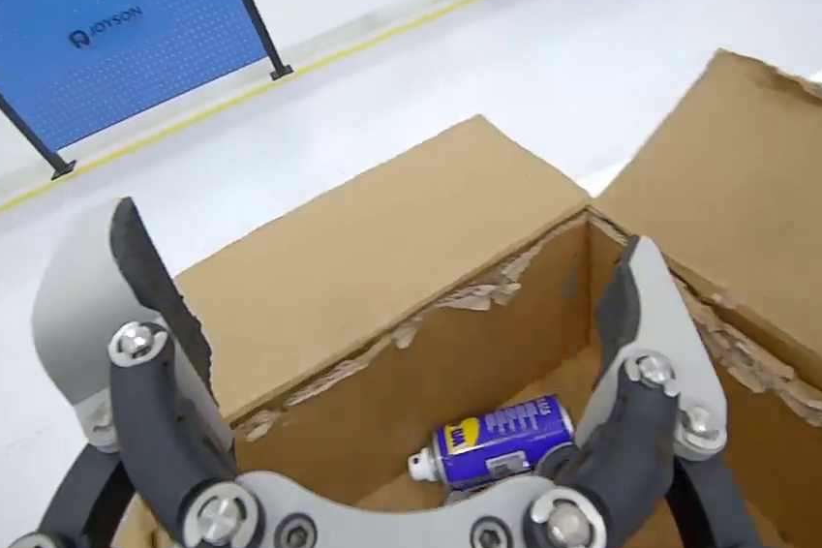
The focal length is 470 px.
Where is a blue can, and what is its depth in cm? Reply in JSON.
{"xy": [501, 432], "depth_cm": 31.3}
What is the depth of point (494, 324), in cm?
31.0
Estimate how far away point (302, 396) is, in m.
0.256
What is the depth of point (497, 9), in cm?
272.0
